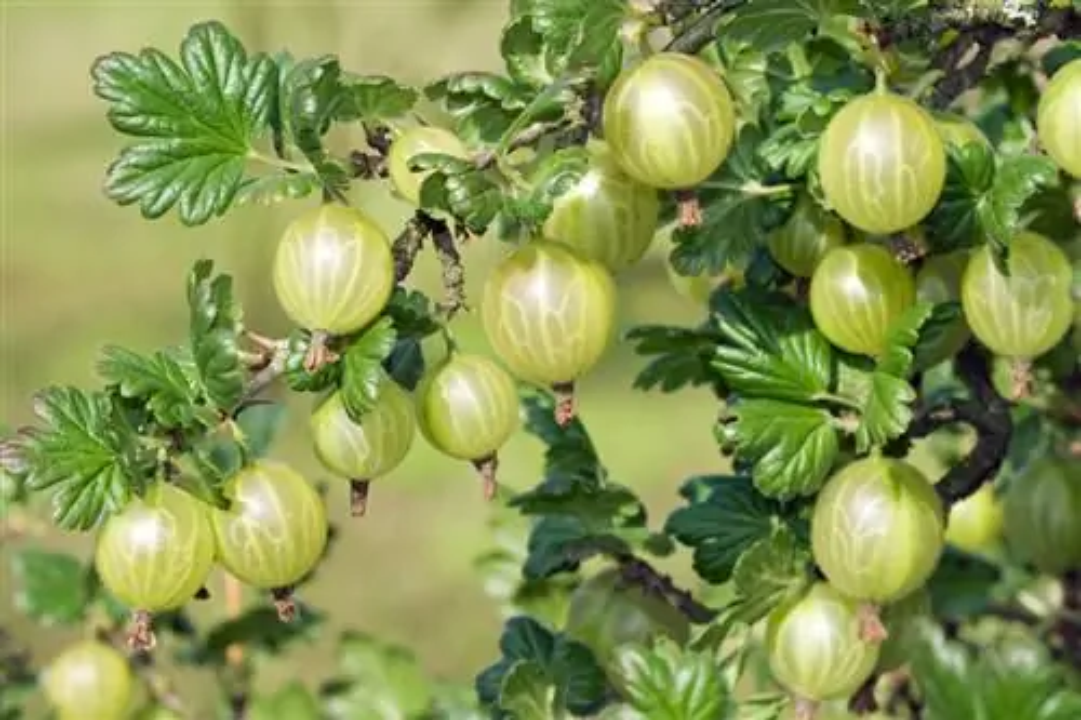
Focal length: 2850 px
### Teleop here, how wide is the ripe gooseberry seen at (550, 316) so I can set the jaws?
18 millimeters

### depth of the branch seen at (973, 416)
442 millimeters

### Hey, how wide's the serrated leaf seen at (187, 122)?
27 millimeters

